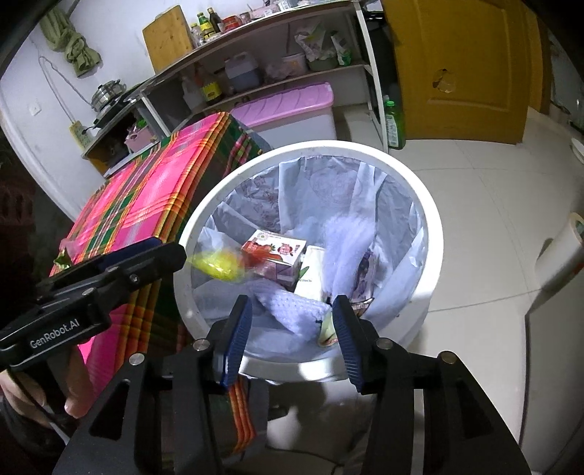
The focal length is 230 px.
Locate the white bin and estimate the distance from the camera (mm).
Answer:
[434, 234], 140 mm

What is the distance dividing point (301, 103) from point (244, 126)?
453 mm

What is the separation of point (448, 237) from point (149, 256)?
0.780 meters

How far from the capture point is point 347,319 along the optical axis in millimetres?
95

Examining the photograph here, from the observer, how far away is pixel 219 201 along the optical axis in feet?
0.821

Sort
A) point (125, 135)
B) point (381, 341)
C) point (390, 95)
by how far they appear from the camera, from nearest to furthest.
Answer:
point (381, 341), point (390, 95), point (125, 135)

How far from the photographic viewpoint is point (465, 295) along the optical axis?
19.39 inches

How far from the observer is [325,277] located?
0.839 feet

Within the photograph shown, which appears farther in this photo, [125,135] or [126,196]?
[125,135]

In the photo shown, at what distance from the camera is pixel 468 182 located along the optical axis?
0.690m

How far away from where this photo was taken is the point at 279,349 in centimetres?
16.9

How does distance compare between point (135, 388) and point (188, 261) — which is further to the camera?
point (188, 261)

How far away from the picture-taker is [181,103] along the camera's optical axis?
3.281 ft

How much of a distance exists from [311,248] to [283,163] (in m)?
0.109

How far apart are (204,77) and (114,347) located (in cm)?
130.8

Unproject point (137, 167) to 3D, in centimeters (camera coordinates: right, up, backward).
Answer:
(-36.1, 18.5, -41.7)

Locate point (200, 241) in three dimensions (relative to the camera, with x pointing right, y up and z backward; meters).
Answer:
(-0.097, 0.004, -0.230)

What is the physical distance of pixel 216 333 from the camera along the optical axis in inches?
3.34
